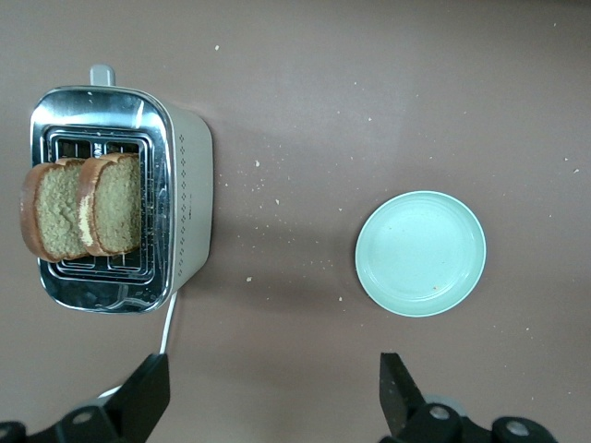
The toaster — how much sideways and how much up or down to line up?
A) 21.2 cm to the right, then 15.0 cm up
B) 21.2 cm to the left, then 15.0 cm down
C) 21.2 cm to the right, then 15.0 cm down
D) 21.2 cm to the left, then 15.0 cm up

D) 21.2 cm to the left, then 15.0 cm up

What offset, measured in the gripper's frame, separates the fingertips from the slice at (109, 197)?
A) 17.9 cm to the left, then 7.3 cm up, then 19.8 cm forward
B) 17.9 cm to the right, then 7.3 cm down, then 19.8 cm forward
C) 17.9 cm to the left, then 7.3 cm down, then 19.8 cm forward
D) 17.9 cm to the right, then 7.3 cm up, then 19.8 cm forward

A) 17.9 cm to the left, then 7.3 cm up, then 19.8 cm forward

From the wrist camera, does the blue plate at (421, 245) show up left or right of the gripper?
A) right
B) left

A) right

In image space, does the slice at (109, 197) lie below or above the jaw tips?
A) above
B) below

A) above

